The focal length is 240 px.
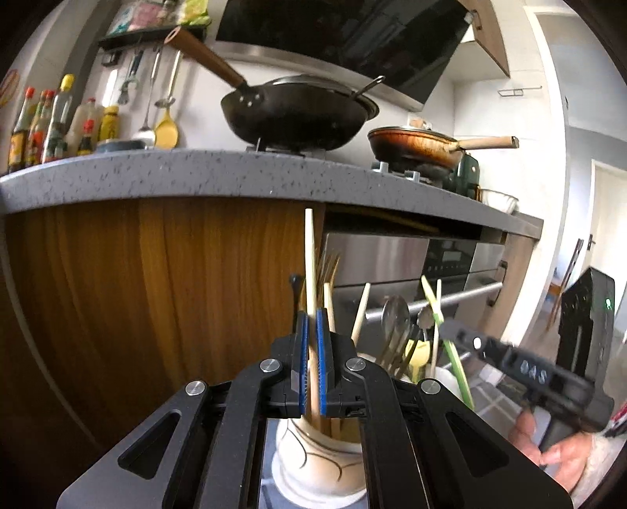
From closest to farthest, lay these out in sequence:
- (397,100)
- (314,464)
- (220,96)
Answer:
(314,464), (220,96), (397,100)

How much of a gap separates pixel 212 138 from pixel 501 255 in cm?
94.8

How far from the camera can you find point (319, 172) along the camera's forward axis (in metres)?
0.24

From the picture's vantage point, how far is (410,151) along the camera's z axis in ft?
1.88

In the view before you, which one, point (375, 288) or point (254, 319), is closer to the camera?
point (254, 319)

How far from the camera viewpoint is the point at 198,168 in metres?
0.19

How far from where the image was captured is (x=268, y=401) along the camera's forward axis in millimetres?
67

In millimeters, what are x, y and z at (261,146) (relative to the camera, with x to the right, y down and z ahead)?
(-107, -226, 442)

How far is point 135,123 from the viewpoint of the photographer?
514mm

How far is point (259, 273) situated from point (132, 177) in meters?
0.18

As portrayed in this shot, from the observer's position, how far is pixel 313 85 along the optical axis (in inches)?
13.91

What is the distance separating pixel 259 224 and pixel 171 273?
4.47 inches

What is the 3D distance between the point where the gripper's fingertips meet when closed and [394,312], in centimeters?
9.7

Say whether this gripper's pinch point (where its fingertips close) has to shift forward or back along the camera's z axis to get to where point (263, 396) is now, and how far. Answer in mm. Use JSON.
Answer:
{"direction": "back", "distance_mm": 63}

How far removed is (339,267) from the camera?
12.65 inches

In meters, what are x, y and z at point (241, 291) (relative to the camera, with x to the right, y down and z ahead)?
(-0.086, 0.039, 0.275)

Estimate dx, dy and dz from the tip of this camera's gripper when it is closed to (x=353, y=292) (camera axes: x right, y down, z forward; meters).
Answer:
(0.057, 0.015, 0.216)

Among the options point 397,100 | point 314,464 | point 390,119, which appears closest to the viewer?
point 314,464

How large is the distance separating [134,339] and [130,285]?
7.7 cm

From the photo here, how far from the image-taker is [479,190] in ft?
2.79

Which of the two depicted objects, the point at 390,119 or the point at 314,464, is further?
the point at 390,119

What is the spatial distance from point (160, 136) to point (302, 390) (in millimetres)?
788

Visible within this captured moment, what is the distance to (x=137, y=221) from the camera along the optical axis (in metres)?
0.20

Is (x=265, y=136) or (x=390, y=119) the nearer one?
(x=265, y=136)

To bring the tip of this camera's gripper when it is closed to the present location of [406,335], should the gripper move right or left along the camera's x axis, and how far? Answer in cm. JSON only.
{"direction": "right", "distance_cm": 8.1}

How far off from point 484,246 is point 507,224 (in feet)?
0.32

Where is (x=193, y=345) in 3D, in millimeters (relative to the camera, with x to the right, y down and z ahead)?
(-155, 111, 269)
